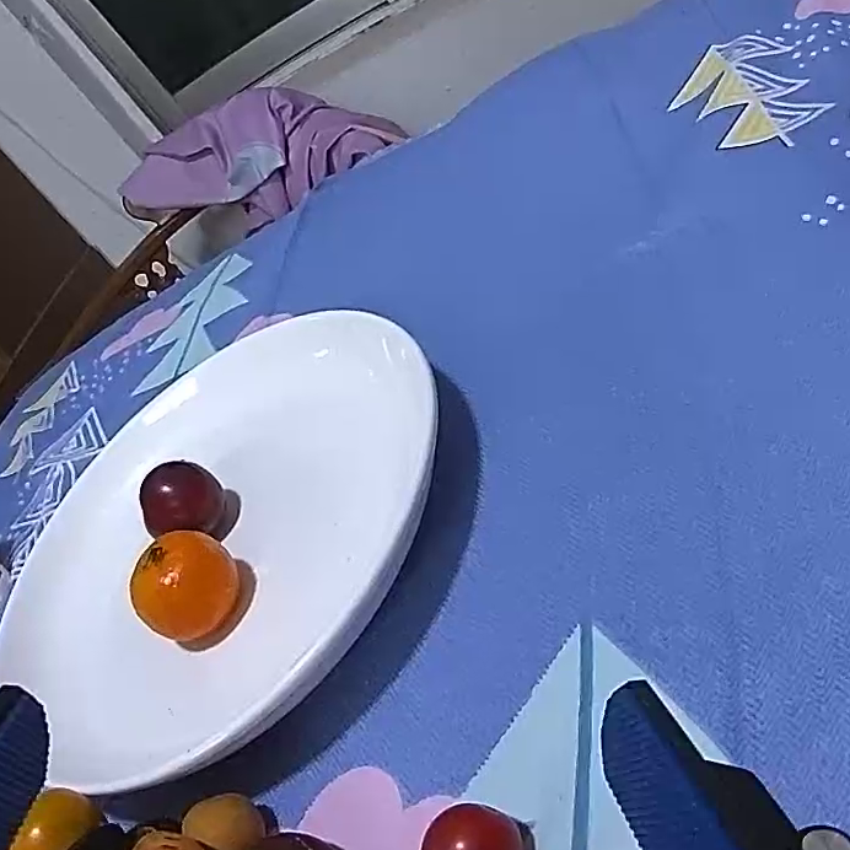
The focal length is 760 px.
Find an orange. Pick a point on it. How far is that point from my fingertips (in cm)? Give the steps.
Where the fingertips would meet: pixel (334, 694), depth ≈ 12.9 cm
Orange: pixel (183, 577), depth ≈ 29.1 cm
Ahead = object depth - fingertip depth = 29.1 - 12.9 = 16.2 cm
Right of the fingertips ≈ -5.8 cm
Down from the fingertips ≈ 0.0 cm
Total distance = √(ahead² + right² + down²) = √(16.2² + (-5.8)² + 0.0²) = 17.2 cm
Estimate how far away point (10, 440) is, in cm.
67.3
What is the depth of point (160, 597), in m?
0.291
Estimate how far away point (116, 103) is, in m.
1.352
